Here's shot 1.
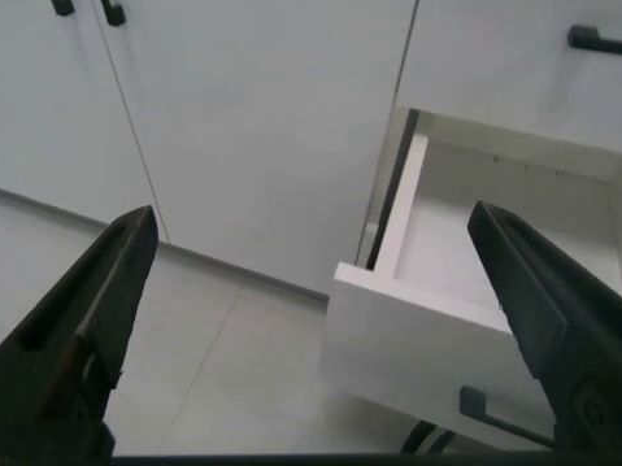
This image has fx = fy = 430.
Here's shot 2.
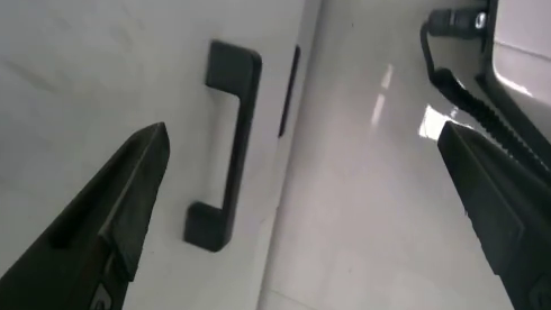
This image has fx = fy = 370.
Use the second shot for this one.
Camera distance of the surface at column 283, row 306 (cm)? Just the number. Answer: 67
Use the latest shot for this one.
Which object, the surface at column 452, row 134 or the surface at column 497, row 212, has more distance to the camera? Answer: surface at column 452, row 134
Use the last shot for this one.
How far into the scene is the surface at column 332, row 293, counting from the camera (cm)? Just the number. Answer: 66
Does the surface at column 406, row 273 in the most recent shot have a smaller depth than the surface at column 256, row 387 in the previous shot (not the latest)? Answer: yes
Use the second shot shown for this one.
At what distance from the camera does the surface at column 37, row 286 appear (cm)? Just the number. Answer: 7
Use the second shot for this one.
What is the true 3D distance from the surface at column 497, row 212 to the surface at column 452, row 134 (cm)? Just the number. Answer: 3
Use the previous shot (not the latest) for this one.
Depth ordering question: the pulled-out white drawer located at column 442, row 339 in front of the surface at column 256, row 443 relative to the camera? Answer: yes
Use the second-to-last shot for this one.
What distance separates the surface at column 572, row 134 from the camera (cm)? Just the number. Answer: 45
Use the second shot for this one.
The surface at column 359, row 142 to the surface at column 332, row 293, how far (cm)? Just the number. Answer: 28
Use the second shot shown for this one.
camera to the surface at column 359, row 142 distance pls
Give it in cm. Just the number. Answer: 65
